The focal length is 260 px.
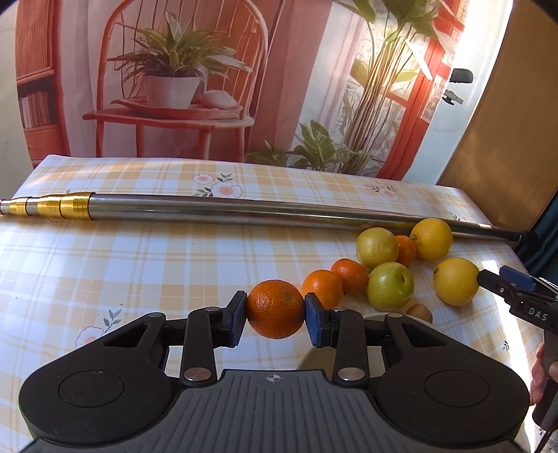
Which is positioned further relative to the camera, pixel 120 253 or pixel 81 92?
pixel 81 92

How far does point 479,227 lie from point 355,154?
418mm

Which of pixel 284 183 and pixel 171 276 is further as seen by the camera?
pixel 284 183

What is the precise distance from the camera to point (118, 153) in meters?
0.611

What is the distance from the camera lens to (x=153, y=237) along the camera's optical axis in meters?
0.241

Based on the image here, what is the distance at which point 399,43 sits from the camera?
1.495 ft

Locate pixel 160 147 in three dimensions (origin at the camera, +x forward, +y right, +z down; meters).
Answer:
(0.622, -0.302, -0.234)

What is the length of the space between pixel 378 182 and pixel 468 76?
0.688 meters

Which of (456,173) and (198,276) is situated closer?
(198,276)

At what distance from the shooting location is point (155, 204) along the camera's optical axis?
241mm

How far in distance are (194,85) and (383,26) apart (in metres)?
0.481

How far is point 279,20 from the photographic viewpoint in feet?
1.401

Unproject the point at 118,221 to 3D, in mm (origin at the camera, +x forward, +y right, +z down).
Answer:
(243, -166, -15)

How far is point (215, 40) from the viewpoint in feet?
1.463

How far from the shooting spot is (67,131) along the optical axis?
0.511m

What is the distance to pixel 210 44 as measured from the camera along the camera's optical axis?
1.481ft

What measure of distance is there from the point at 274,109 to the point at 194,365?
64.0 cm
